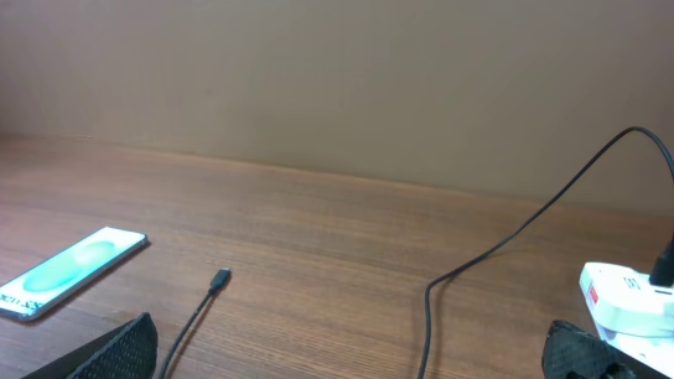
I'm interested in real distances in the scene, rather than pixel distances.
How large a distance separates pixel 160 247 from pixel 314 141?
0.30m

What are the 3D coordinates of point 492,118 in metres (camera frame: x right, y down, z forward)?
(0.220, -0.101, 0.560)

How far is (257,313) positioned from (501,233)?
31.4cm

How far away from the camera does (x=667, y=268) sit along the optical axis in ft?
0.99

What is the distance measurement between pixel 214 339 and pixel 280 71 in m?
0.43

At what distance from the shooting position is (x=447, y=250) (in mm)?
464

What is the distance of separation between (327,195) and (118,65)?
46.3cm

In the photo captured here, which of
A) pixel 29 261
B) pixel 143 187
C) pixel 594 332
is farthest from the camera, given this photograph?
pixel 143 187

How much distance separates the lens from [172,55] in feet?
2.25

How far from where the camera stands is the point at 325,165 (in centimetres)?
67.9

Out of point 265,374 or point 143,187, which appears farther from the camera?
point 143,187

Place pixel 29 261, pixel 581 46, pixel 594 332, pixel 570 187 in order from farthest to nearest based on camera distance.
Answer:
pixel 570 187 > pixel 581 46 > pixel 29 261 > pixel 594 332

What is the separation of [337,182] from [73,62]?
55.5 centimetres

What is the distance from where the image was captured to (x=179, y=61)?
68.7 centimetres

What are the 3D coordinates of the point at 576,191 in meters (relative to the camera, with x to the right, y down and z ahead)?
(0.344, 0.003, 0.561)

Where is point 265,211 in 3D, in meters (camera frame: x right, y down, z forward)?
(-0.096, 0.030, 0.552)

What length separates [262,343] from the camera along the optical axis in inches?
13.30

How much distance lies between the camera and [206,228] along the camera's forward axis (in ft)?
1.67

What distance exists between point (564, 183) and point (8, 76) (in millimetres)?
1051

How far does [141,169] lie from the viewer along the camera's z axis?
27.40 inches

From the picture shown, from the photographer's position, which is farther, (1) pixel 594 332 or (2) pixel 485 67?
(2) pixel 485 67

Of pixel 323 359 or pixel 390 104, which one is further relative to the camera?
pixel 390 104

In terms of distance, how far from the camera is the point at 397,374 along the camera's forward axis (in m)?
0.31
